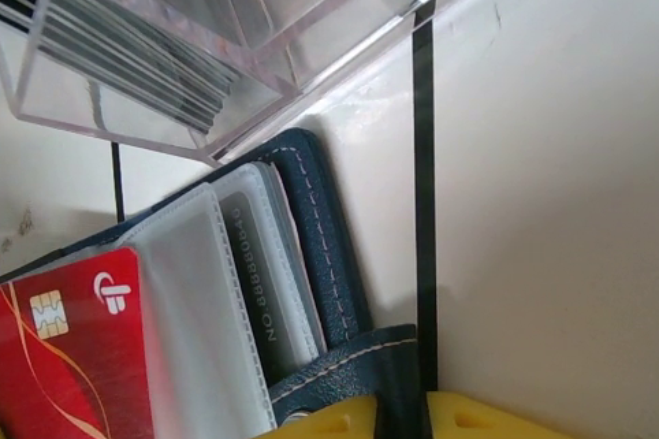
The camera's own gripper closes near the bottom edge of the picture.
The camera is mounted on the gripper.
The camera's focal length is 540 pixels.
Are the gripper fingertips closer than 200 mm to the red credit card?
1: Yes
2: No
1: Yes
